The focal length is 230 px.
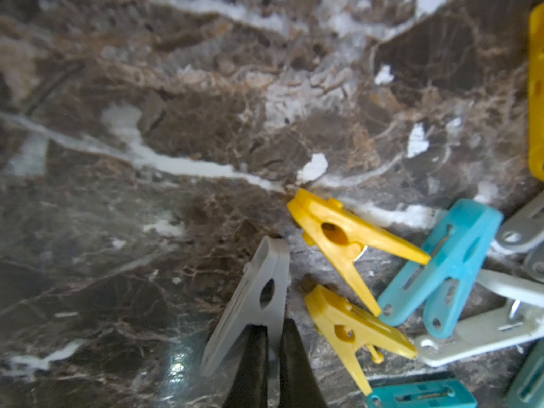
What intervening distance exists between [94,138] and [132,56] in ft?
0.082

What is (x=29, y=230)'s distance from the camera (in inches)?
2.84

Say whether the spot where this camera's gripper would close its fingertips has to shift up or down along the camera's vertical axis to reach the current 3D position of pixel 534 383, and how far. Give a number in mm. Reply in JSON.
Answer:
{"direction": "down", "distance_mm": 39}

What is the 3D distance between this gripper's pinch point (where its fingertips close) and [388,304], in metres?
0.050

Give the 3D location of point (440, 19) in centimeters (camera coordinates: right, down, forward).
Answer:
(5.2, -5.4, 7.1)

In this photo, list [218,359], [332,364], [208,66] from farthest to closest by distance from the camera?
1. [332,364]
2. [218,359]
3. [208,66]

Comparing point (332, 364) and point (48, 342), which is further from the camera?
point (332, 364)

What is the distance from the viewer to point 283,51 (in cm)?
6.8

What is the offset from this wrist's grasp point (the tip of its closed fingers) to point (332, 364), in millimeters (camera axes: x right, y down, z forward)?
(29, 21, 14)

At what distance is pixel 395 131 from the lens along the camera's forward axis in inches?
3.12

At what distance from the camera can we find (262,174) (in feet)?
0.254

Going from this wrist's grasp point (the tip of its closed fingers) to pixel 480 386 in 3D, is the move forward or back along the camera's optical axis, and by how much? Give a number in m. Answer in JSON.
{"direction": "forward", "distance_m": 0.034}

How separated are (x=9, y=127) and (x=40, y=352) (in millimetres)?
77

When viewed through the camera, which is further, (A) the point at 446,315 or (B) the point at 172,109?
(A) the point at 446,315

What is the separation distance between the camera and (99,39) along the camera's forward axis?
6.1 cm

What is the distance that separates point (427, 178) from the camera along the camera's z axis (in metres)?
0.086

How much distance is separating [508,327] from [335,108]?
0.123 meters

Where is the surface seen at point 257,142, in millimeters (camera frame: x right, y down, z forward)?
(-5, -19, 74)

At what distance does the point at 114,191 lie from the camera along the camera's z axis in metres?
0.072

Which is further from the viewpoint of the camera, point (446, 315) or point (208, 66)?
point (446, 315)

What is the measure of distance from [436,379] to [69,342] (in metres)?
0.174

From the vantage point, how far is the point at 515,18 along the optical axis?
74 millimetres

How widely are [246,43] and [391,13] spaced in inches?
1.76

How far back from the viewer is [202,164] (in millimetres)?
74

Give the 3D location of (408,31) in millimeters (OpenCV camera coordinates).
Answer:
(42, -50, 71)

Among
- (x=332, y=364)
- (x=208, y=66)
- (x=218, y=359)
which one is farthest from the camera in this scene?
(x=332, y=364)

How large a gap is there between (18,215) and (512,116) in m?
0.171
